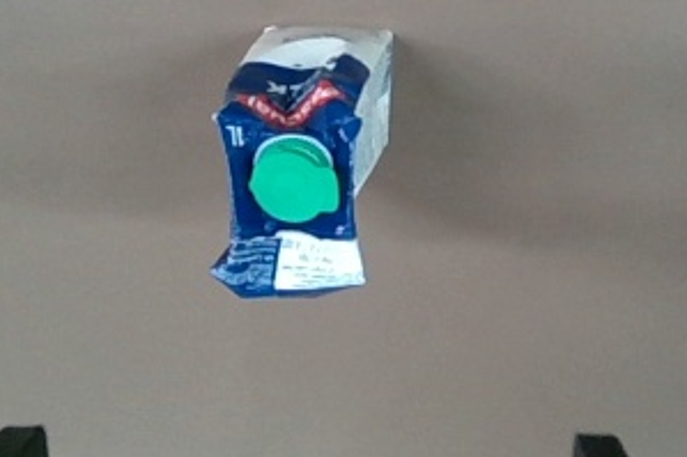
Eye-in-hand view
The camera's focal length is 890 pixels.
1. Tell me how wide the green cap is. Answer in cm.
I'd estimate 3.5 centimetres.
2. Guess how far the green cap is from the lens. Answer in cm.
35.0 centimetres from the camera.
